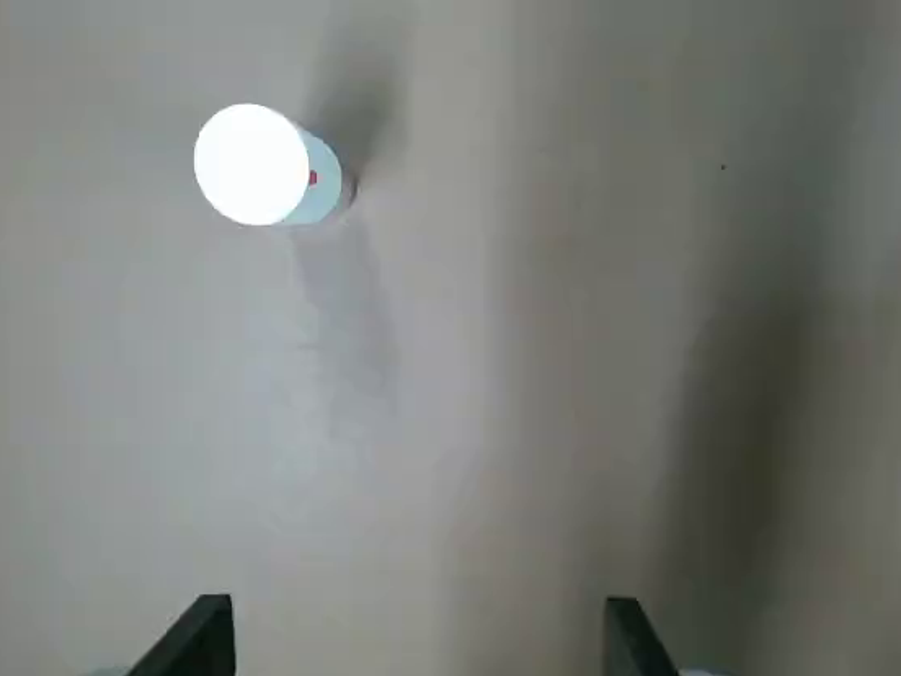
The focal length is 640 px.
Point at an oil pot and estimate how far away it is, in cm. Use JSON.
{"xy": [263, 162], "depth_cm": 32.3}
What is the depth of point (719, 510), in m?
0.581
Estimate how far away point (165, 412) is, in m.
0.541
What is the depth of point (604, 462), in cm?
56.5
